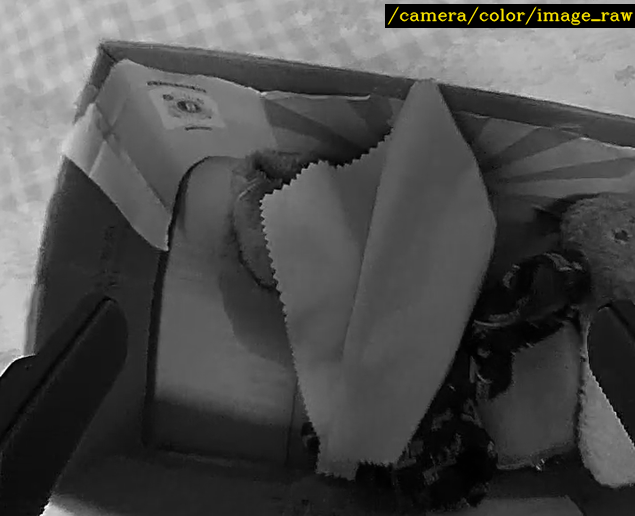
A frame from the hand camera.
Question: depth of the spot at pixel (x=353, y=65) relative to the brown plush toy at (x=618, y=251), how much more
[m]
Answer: ~0.094 metres.

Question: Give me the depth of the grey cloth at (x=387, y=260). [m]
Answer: ~0.182 metres.

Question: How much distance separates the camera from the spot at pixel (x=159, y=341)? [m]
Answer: ~0.263 metres.

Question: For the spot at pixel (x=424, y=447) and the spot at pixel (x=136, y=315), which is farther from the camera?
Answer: The spot at pixel (x=136, y=315).

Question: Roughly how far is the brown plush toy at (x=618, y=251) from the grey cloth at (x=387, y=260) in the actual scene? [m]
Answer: ~0.088 metres.

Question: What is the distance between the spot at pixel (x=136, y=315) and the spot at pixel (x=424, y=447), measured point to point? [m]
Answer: ~0.135 metres.

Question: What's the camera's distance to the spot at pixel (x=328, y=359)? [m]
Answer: ~0.196 metres.

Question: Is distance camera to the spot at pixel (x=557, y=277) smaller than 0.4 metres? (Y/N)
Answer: Y.

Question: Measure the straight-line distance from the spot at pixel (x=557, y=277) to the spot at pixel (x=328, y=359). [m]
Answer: ~0.086 metres.

